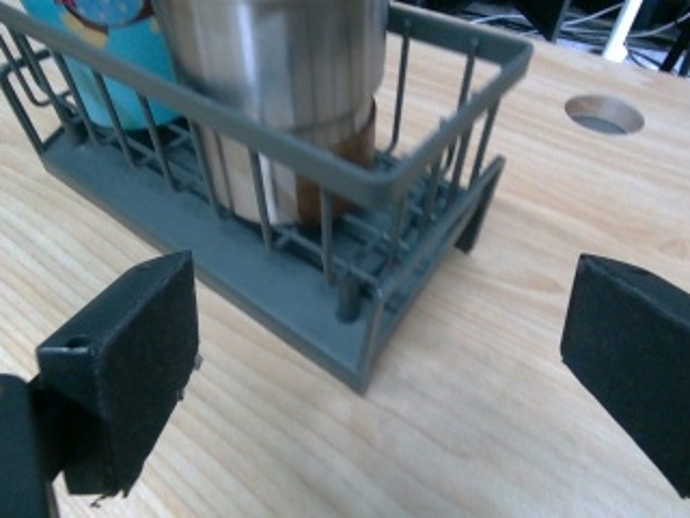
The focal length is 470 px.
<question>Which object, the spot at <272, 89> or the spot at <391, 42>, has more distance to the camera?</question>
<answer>spot at <391, 42></answer>
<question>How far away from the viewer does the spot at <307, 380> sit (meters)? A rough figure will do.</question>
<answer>0.18</answer>
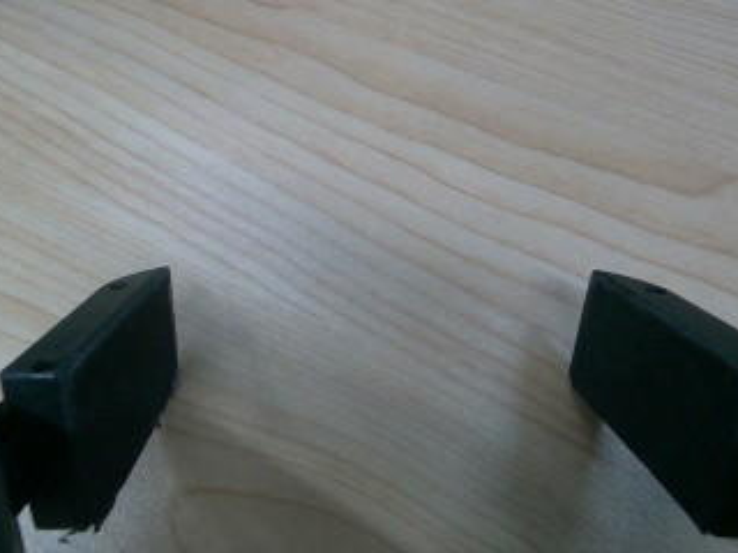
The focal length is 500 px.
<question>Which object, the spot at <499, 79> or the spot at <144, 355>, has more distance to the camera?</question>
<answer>spot at <499, 79></answer>
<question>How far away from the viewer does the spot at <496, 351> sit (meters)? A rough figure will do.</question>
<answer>0.11</answer>
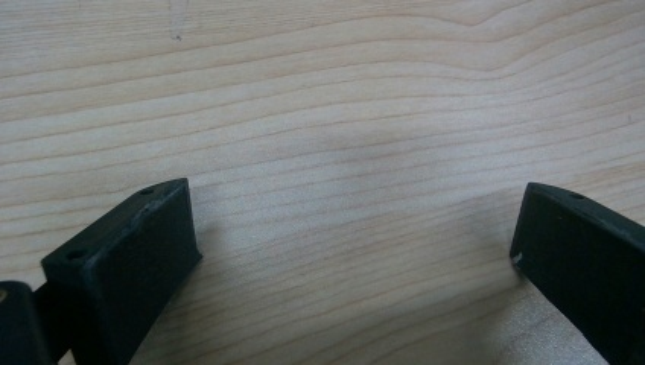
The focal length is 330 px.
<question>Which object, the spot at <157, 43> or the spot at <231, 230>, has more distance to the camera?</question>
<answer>spot at <157, 43></answer>
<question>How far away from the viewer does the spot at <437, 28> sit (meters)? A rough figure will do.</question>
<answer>0.13</answer>
